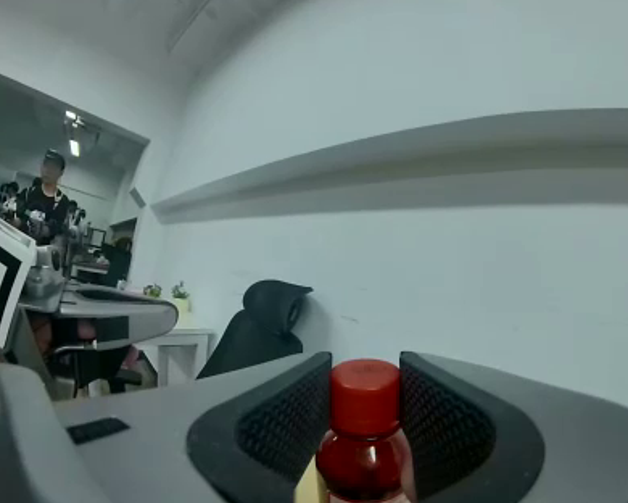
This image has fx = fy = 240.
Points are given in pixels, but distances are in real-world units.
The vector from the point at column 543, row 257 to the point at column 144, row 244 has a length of 115.4 inches.
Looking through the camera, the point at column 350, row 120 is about 26.1 inches away.
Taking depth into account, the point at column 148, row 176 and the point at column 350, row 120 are 97.9 inches apart.
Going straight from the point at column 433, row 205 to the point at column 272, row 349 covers 24.1 inches.
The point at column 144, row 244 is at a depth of 90.4 inches.
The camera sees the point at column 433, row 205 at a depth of 24.2 inches.
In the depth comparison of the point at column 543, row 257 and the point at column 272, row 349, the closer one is the point at column 543, row 257.
